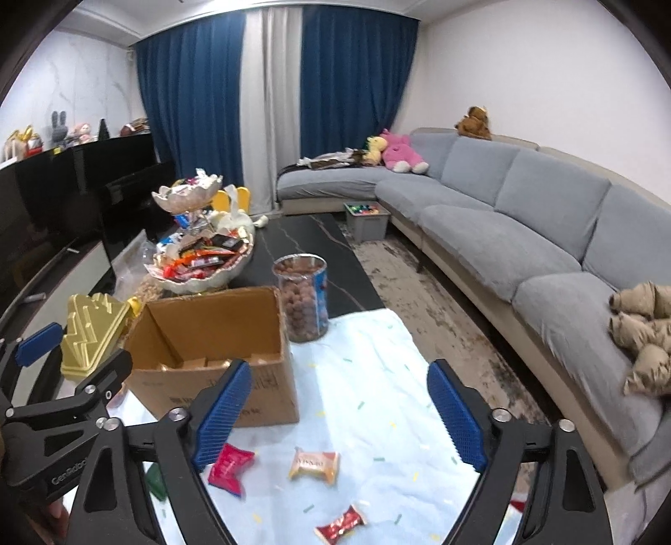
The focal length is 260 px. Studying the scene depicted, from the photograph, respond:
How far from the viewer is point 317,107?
2112mm

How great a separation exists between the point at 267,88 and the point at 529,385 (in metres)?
2.94

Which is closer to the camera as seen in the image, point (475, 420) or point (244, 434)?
point (475, 420)

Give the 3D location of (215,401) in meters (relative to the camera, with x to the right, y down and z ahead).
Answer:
(-0.043, 0.039, 0.077)

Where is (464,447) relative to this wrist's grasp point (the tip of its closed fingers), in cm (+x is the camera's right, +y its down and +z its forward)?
(4.1, 1.8, -6.1)

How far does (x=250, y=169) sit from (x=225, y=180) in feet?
0.92

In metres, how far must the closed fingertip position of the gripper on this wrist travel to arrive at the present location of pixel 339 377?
0.30

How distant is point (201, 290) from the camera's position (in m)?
0.50

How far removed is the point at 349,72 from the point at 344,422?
285.2 centimetres

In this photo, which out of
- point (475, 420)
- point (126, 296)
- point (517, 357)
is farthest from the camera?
point (517, 357)

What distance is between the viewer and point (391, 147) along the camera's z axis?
2.15m

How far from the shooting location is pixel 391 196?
1.57m

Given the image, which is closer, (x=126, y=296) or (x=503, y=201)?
(x=126, y=296)

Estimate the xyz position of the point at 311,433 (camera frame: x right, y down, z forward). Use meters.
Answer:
(-0.039, 0.207, 0.327)

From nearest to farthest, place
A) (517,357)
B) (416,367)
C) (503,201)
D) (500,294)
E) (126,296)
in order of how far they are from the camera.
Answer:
(416,367), (126,296), (500,294), (517,357), (503,201)

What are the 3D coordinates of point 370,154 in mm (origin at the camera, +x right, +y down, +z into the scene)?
(297, -1275, 2222)

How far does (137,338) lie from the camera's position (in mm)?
290

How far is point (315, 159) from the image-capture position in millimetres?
1999

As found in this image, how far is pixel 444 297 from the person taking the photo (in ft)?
4.12

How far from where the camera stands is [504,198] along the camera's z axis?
1.27 m

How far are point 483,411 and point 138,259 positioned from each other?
756 mm

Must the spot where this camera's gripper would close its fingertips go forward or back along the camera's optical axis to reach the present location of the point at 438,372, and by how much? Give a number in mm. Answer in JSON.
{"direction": "back", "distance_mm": 30}

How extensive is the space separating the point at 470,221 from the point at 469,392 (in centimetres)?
110.6

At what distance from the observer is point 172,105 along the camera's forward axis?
1661mm

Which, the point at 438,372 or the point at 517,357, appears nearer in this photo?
the point at 438,372

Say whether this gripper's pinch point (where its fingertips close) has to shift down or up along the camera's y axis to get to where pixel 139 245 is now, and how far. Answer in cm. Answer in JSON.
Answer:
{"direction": "up", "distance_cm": 15.5}

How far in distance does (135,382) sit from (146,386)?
0.053 feet
